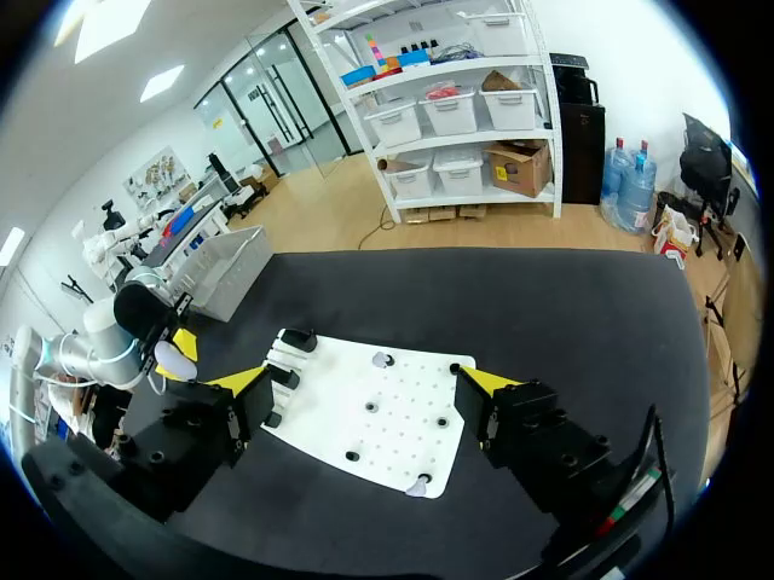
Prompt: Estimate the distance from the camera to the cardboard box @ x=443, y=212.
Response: About 1.665 m

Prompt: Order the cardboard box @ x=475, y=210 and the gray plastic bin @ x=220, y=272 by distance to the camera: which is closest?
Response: The gray plastic bin

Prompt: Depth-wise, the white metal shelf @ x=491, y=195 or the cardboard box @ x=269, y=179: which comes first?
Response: The white metal shelf

